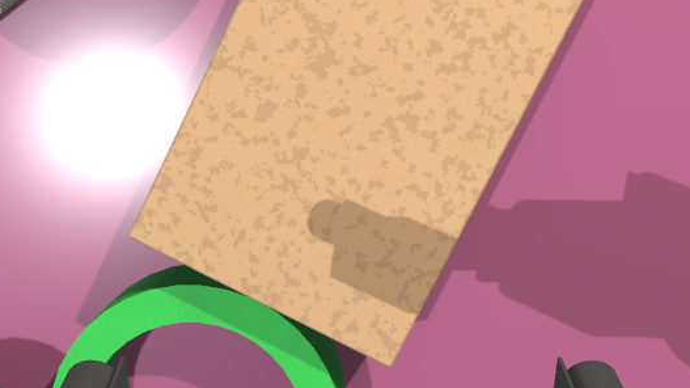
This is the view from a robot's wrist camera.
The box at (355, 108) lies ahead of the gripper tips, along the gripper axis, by 9.8 cm.
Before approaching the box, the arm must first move 0.5 cm to the right and 1.6 cm up.
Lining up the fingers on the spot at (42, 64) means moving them 10.9 cm to the left and 1.6 cm up.
